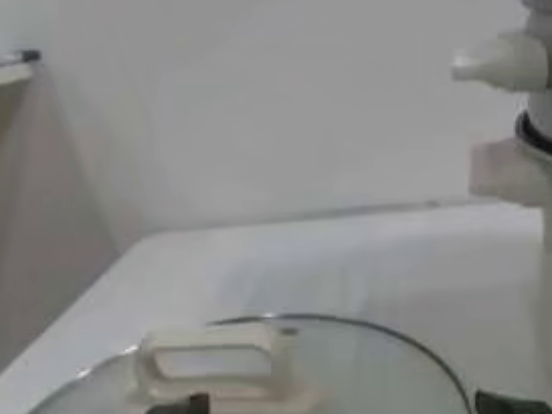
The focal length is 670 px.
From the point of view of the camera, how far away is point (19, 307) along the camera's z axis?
0.845 m

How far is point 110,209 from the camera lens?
0.780 meters

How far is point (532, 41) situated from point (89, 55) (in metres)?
0.530

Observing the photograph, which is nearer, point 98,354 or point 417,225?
point 98,354

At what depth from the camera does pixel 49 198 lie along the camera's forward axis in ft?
2.596

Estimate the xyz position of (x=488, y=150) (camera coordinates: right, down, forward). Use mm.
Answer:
(121, -32, 377)

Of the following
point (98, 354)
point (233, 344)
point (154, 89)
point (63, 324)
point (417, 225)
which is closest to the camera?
point (233, 344)

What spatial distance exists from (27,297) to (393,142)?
0.490m

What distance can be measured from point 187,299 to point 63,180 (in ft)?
0.923

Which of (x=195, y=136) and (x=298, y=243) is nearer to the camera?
(x=298, y=243)

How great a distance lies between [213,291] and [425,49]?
12.36 inches

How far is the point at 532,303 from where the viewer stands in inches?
18.62

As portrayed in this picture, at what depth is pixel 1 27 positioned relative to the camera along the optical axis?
743 mm

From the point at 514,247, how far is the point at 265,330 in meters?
0.300

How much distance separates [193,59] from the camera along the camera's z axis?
0.711 m

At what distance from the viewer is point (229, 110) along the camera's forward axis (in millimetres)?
718

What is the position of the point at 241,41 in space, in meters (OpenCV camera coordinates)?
(-0.034, -0.167, 0.695)

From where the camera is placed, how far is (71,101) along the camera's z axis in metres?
0.751

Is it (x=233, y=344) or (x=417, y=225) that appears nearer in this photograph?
(x=233, y=344)

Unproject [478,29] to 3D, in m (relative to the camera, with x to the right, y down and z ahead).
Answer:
(0.195, -0.170, 0.646)

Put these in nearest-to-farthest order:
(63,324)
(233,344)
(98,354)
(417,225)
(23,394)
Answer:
(233,344) → (23,394) → (98,354) → (63,324) → (417,225)

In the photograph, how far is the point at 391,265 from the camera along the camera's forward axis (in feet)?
1.898

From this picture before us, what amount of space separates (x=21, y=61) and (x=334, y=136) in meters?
0.340
